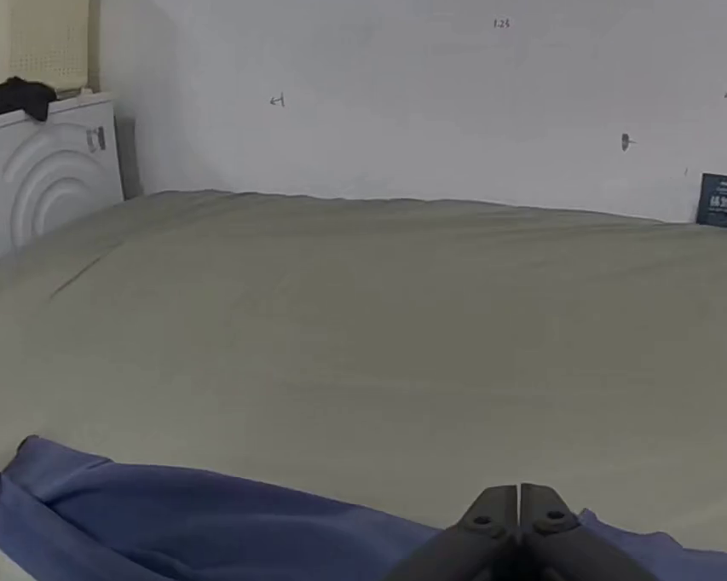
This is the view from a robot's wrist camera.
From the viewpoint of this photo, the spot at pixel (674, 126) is 0.987 m away.
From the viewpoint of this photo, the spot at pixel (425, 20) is 1.132 m away.
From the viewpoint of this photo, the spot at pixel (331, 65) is 1.274 m away.
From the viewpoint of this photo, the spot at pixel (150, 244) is 1.013 m away.
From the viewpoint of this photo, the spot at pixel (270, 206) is 1.234 m away.
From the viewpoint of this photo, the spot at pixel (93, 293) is 0.801 m away.
